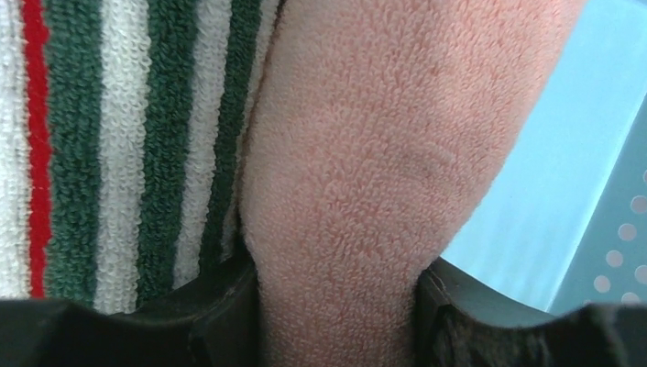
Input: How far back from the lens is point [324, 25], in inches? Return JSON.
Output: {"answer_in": 3.3}
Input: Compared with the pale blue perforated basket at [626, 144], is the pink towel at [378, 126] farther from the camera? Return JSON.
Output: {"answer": false}
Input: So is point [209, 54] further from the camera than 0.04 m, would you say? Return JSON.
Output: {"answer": true}
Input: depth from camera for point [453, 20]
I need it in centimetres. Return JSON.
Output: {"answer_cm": 7.6}
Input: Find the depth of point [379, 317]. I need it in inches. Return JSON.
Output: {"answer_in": 3.7}
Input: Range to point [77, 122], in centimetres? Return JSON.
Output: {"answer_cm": 8.7}
